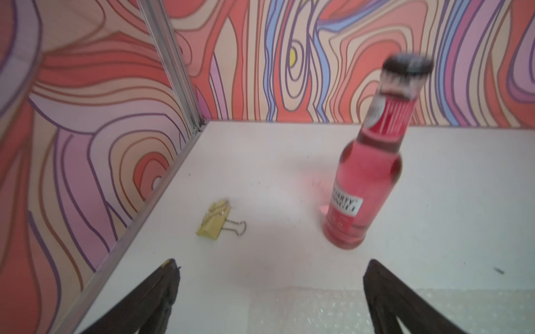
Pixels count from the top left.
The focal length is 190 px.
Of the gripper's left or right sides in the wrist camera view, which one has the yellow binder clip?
left
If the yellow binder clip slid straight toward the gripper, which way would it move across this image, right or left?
right
